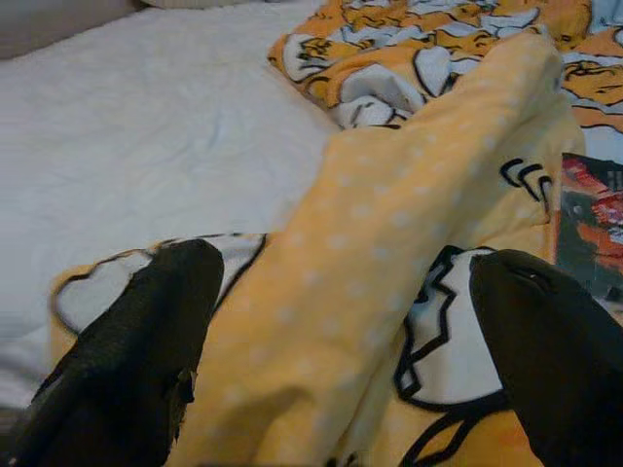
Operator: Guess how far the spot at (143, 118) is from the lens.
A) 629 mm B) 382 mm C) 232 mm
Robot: A
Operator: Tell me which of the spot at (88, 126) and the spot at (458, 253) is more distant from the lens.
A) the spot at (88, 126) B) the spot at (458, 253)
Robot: A
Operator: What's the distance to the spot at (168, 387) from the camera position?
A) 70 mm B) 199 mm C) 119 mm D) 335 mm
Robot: A
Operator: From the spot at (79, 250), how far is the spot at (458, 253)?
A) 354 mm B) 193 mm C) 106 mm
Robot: A
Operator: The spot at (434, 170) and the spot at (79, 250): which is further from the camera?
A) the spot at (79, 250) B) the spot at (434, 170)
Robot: A
